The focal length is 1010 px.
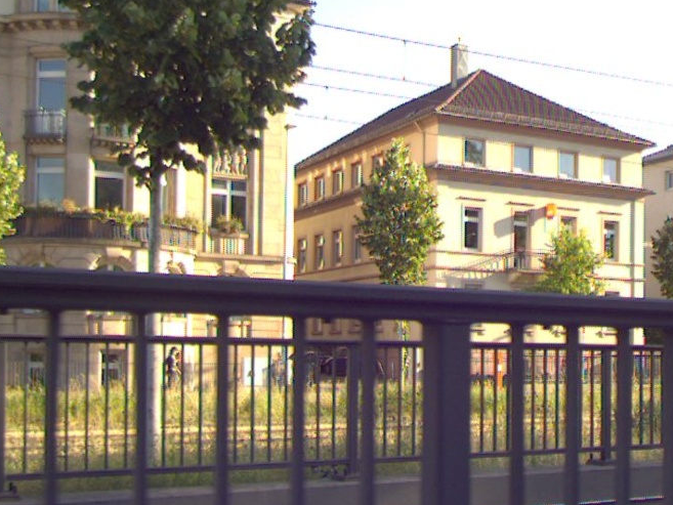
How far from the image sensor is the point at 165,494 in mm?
6702

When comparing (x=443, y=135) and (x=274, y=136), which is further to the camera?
(x=443, y=135)

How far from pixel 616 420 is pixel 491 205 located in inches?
1895

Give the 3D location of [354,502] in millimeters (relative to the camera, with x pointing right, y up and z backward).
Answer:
(144, -1751, -7274)

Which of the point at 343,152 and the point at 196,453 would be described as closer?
the point at 196,453

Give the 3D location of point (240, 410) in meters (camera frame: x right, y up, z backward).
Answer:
(-1.85, -2.96, -19.75)

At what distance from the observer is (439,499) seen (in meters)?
7.48

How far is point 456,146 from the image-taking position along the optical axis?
48.9m

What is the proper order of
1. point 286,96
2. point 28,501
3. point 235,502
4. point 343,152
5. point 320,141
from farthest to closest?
point 320,141 → point 343,152 → point 286,96 → point 235,502 → point 28,501

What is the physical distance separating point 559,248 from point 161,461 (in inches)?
1539

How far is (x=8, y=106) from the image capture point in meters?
40.3

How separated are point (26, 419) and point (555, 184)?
3790cm

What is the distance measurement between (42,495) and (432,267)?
137 ft

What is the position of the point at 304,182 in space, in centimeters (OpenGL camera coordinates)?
(-184, 406, -6260)

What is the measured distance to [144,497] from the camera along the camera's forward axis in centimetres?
659

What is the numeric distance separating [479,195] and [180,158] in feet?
137

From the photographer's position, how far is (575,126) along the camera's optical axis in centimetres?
5133

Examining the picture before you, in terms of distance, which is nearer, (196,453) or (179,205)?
(196,453)

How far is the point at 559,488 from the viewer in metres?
8.03

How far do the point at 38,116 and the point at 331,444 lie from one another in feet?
114

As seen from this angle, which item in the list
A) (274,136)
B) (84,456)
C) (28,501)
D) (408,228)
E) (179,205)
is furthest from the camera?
(274,136)

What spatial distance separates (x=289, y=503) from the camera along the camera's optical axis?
7.05m

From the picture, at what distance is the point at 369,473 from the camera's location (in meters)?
7.46
